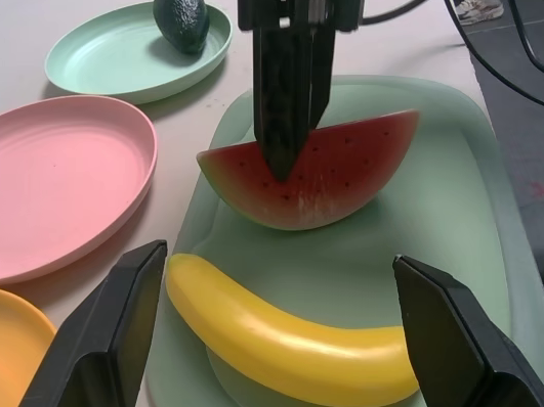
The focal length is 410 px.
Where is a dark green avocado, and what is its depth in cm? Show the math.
Position in the image: (181, 19)
Edge pixels: (158, 26), (208, 26)
Apparent size = 208 - 158 = 50 px
Actual size: about 5.3 cm
Distance = focal length * actual size / apparent size = 410 * 5.3 / 50 = 43.5 cm
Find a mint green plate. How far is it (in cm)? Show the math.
Position in the image: (115, 61)
Edge pixels: (47, 77), (233, 30)
Apparent size = sqrt((233 - 47)^2 + (77 - 30)^2) = 192 px
Actual size: about 19.7 cm
Distance = focal length * actual size / apparent size = 410 * 19.7 / 192 = 42.1 cm
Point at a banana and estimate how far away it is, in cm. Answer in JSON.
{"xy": [288, 348], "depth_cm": 18.0}
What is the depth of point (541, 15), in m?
1.87
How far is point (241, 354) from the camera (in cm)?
18.6
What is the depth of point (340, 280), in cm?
24.3
